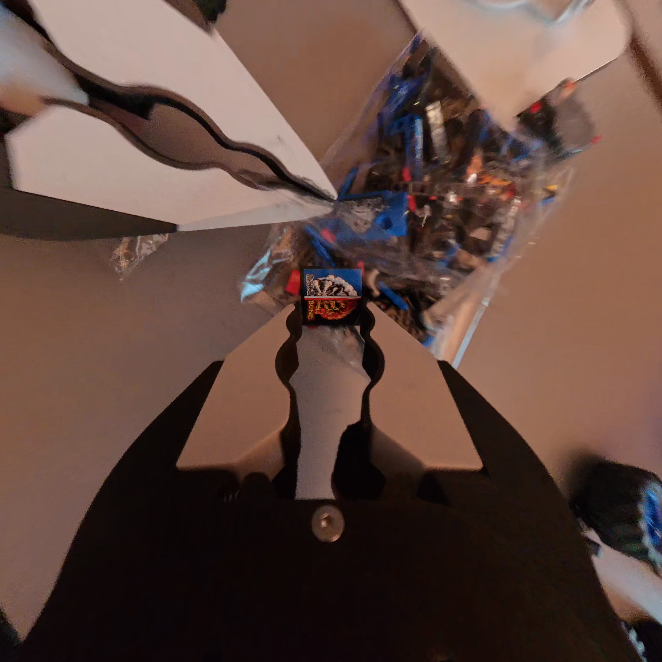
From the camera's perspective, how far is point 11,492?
16.3 centimetres

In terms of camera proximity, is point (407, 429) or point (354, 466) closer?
point (407, 429)

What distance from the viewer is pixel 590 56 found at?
0.22 meters

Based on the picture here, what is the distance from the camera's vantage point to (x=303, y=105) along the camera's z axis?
0.643ft

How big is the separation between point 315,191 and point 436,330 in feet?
0.37

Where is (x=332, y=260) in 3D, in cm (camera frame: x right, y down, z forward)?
(0.1, -4.4, 17.3)

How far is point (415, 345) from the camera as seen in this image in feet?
0.33

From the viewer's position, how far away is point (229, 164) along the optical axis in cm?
18.7

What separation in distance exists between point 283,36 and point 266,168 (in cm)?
9.9

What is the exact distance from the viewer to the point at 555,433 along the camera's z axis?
0.21 m

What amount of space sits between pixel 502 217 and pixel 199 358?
0.701 feet

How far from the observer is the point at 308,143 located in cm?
19.5

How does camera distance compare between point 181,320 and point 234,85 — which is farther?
point 181,320

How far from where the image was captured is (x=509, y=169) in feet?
0.58

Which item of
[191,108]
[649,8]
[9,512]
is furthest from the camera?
[649,8]

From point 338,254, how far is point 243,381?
111mm

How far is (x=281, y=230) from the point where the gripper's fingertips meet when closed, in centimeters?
7.1

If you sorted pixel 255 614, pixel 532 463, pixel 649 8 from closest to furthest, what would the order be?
pixel 255 614 < pixel 532 463 < pixel 649 8

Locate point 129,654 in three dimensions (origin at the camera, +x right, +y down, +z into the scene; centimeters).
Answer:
(-2.6, 4.2, 3.6)

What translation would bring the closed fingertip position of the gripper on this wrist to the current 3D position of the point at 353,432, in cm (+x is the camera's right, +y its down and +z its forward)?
(1.5, 8.4, 3.6)

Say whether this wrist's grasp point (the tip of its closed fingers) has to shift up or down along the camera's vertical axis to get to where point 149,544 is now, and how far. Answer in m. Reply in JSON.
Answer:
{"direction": "down", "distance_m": 0.053}

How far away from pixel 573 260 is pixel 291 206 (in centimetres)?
22.8

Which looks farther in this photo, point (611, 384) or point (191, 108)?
point (611, 384)

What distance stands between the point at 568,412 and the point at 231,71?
280 mm

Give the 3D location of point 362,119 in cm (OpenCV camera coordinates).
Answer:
(2.3, -15.3, 20.1)

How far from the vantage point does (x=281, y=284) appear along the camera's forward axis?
0.606 feet

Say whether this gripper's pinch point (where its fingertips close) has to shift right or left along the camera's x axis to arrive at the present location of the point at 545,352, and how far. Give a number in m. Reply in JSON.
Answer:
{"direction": "right", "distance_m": 0.161}
